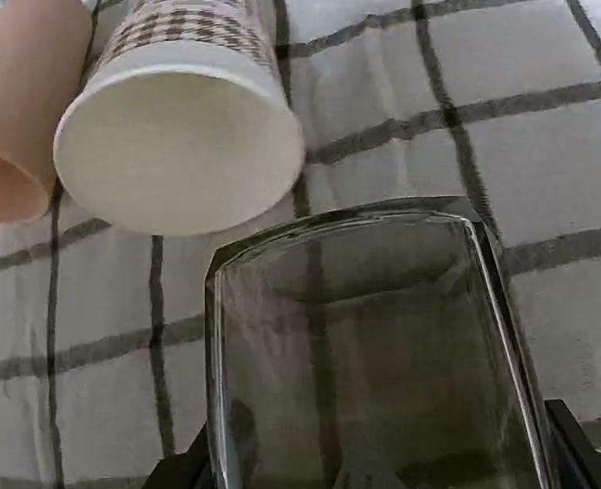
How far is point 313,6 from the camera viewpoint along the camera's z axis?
0.20 metres

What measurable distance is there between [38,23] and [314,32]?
0.14m

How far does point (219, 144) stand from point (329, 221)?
59 millimetres

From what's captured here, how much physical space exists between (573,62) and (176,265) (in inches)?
6.20

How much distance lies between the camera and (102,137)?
0.439 ft

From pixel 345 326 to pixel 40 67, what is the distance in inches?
7.55

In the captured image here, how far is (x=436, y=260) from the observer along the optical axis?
90mm

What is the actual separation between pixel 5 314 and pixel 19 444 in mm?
62

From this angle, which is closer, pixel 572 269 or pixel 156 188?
pixel 572 269

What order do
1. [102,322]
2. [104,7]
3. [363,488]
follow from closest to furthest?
[363,488] < [102,322] < [104,7]

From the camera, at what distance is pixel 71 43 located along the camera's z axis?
0.703ft

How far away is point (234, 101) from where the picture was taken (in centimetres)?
12.8

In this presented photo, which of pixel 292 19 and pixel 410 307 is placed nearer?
pixel 410 307

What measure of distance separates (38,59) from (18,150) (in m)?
0.05

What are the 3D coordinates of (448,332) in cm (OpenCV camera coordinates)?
(2.6, 1.6, 8.5)

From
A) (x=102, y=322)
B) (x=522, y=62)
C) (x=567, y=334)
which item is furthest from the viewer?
(x=102, y=322)

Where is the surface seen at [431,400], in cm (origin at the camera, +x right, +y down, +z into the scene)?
(2.2, 2.7, 8.1)

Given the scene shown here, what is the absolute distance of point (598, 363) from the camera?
4.42 inches

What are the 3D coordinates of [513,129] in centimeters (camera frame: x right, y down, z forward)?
(6.7, -3.8, 14.4)

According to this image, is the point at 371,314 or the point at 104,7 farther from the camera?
the point at 104,7

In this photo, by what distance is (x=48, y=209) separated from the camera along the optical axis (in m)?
0.22

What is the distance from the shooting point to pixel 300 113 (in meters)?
0.18

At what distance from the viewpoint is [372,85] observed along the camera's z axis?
16.9cm
